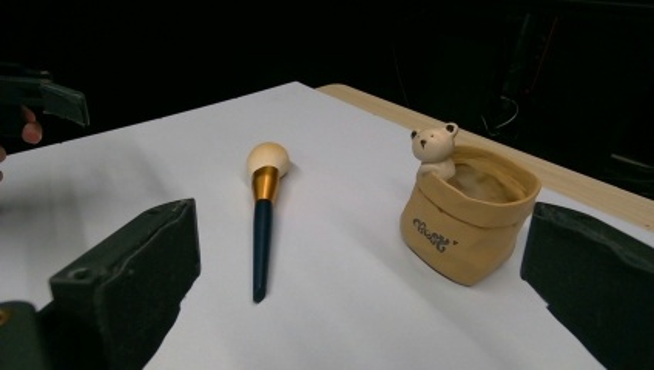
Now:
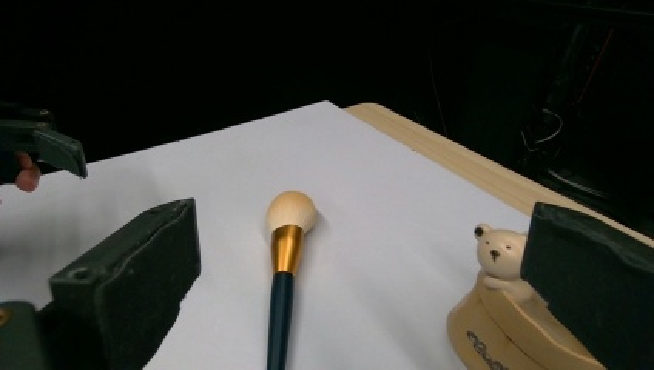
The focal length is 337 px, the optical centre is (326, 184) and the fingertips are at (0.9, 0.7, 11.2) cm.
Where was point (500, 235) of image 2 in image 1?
[427, 130]
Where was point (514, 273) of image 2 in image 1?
[439, 157]
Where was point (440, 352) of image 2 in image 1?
[395, 247]
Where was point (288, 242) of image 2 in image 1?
[266, 178]
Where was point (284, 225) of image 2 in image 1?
[262, 167]
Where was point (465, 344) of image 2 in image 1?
[411, 231]
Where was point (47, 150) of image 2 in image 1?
[52, 101]
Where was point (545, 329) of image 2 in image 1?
[462, 191]
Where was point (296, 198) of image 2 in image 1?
[273, 147]
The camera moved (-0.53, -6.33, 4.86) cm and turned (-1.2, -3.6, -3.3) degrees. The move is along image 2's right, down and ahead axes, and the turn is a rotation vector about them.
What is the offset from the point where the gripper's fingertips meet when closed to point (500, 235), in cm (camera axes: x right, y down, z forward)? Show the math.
In image 1: (427, 130)
Lens distortion: small
Corrected for the turn = (427, 130) rotated by (1.2, 3.6, 3.3) degrees = (454, 128)
Shift in y = 128 − 235 = -107 px
Pixels from centre = 128 − 184 = -56 px
Depth = (focal length × move down − pixels from centre × move ahead) / shift = (337 × (-6.33) − (-56) × 4.86) / (-107) = (-2133.21 − (-272.16)) / (-107) = -1861.05 / (-107) = 17.4 cm
Right of the camera = (x − centre x) × depth / focal length = (500 − 326) × 17.4 / 337 = 9.0 cm
Down from the camera = (y − centre y) × depth / focal length = (235 − 184) × 17.4 / 337 = 2.6 cm
Offset = (right, down, depth) − fingertips = (9.0, 2.6, 17.4) − (0.9, 0.7, 11.2) = (8.1, 1.9, 6.2) cm
Would the fingertips close on that exact spot? no
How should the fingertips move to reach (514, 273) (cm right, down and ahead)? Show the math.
In image 1: (439, 157)
Lens distortion: small
Corrected for the turn = (439, 157) rotated by (1.2, 3.6, 3.3) degrees = (465, 157)
Shift in y = 157 − 273 = -116 px
Pixels from centre = 157 − 184 = -27 px
Depth = (focal length × move down − pixels from centre × move ahead) / shift = (337 × (-6.33) − (-27) × 4.86) / (-116) = (-2133.21 − (-131.22)) / (-116) = -2001.99 / (-116) = 17.3 cm
Right of the camera = (x − centre x) × depth / focal length = (514 − 326) × 17.3 / 337 = 9.7 cm
Down from the camera = (y − centre y) × depth / focal length = (273 − 184) × 17.3 / 337 = 4.6 cm
Offset = (right, down, depth) − fingertips = (9.7, 4.6, 17.3) − (0.9, 0.7, 11.2) = (8.8, 3.9, 6.1) cm
Would the fingertips close on that exact spot? no
